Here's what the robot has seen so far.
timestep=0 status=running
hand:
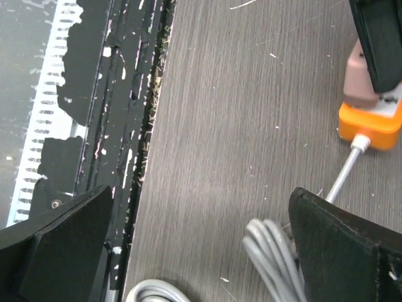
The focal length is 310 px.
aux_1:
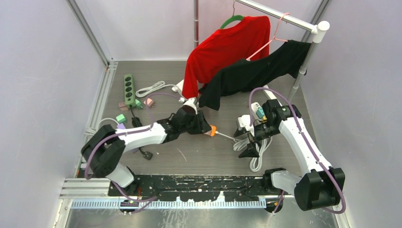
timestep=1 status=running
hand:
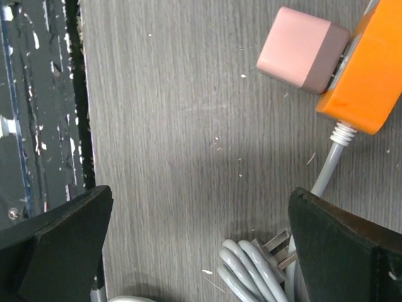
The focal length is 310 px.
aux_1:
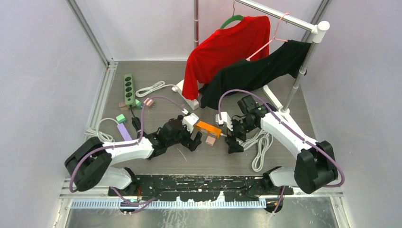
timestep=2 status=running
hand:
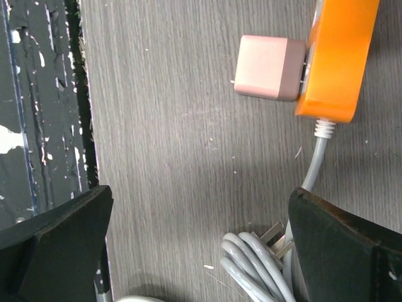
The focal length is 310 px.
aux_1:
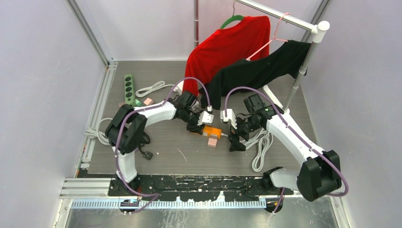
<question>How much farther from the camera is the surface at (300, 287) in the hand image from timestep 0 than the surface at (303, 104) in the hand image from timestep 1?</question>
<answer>3.3 cm</answer>
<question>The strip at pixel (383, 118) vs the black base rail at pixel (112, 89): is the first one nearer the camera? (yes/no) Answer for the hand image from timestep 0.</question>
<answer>Yes</answer>
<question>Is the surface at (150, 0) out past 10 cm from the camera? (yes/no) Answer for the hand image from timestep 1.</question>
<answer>Yes</answer>
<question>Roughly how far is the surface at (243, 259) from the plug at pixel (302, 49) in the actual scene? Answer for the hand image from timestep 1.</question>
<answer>14.0 cm</answer>
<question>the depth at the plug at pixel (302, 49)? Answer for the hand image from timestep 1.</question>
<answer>18.5 cm</answer>
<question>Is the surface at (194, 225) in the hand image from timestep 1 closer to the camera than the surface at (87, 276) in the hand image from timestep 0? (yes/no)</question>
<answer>No</answer>
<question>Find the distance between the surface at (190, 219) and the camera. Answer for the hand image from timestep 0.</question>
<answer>30.3 cm</answer>
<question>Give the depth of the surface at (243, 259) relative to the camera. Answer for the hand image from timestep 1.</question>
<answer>20.5 cm</answer>
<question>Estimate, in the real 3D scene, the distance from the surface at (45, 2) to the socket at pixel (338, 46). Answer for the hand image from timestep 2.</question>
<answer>24.8 cm</answer>
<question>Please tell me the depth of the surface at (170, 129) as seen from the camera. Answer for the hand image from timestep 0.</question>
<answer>32.3 cm</answer>
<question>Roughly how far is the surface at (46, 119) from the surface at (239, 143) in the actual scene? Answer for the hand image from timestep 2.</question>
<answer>17.9 cm</answer>
